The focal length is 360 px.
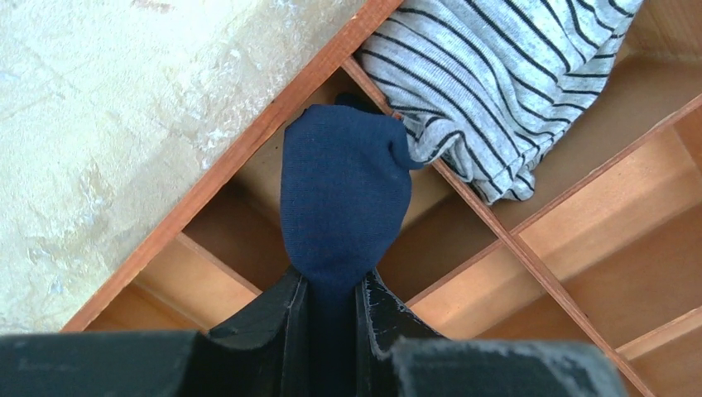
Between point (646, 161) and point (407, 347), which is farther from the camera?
point (646, 161)

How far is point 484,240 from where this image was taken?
0.132 meters

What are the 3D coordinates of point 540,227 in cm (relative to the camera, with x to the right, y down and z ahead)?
(9.4, 1.4, 18.2)

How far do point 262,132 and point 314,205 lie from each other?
0.026 m

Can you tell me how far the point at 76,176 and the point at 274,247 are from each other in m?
0.102

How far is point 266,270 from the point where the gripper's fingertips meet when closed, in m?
0.030

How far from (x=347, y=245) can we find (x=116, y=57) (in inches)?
5.02

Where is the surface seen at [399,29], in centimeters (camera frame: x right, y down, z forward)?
(1.3, -4.9, 10.3)

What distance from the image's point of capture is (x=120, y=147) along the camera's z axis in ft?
0.536

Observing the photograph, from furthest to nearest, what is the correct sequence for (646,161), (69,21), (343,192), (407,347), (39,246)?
1. (39,246)
2. (646,161)
3. (69,21)
4. (343,192)
5. (407,347)

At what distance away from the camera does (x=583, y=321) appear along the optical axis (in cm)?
15.0

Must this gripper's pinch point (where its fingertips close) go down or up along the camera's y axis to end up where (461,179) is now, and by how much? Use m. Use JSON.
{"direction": "up", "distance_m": 0.031}

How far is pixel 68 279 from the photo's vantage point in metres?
0.197

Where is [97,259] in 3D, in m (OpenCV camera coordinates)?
(-0.139, 0.032, 0.191)

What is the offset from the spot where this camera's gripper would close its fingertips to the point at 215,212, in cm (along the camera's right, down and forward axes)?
(-5.2, -1.9, 0.2)

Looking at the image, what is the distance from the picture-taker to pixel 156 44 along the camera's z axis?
0.472 feet

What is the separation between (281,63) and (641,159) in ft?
0.557

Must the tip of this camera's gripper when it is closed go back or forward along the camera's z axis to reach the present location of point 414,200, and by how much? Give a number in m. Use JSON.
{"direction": "forward", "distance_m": 0.021}

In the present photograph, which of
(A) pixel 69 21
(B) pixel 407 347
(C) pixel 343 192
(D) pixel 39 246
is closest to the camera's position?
(B) pixel 407 347

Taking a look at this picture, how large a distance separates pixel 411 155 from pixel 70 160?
16.1cm

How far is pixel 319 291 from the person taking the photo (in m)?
0.106

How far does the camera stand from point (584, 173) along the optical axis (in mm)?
117

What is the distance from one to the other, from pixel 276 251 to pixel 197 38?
0.312 ft

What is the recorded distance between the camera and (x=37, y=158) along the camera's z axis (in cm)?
16.5

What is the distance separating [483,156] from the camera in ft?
0.362

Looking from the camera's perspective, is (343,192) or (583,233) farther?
(583,233)

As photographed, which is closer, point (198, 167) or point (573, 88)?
point (573, 88)
